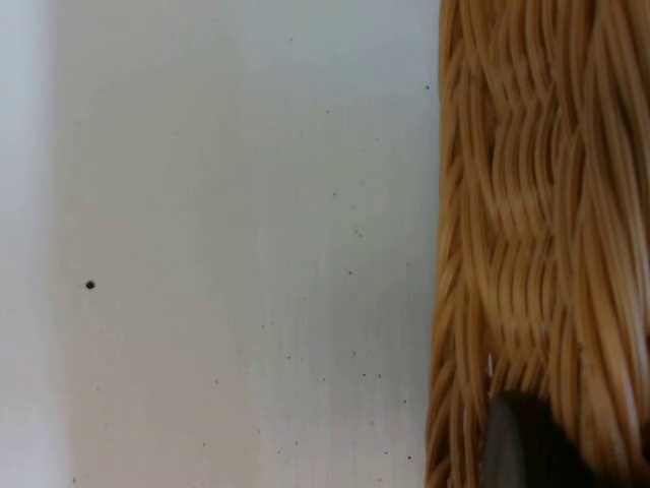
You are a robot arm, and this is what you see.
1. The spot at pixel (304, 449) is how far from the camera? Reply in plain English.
It's about 0.194 meters away.
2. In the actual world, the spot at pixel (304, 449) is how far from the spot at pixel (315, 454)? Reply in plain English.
Close to 0.005 meters.
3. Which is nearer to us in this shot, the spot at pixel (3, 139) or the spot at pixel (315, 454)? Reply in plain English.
That would be the spot at pixel (3, 139).
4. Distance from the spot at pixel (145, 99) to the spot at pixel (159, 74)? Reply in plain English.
Just about 0.008 meters.
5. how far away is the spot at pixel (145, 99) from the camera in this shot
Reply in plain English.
Roughly 0.179 meters from the viewpoint.
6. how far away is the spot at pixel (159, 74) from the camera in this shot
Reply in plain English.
I'd estimate 0.181 meters.
